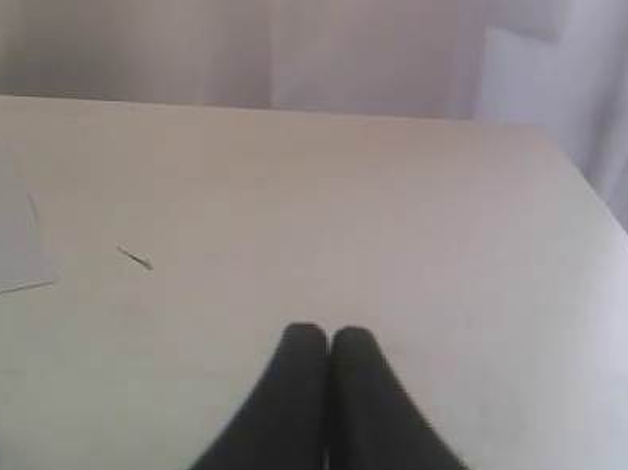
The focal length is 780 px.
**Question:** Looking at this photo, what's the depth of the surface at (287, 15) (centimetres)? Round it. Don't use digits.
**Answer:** Sixty-nine centimetres.

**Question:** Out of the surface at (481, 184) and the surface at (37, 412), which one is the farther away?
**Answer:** The surface at (481, 184).

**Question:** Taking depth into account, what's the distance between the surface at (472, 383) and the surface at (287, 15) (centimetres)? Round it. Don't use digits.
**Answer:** Forty-one centimetres.

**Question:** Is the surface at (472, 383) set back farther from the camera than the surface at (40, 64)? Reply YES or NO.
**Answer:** NO.

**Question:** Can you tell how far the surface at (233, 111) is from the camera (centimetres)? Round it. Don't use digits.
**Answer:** Sixty-nine centimetres.

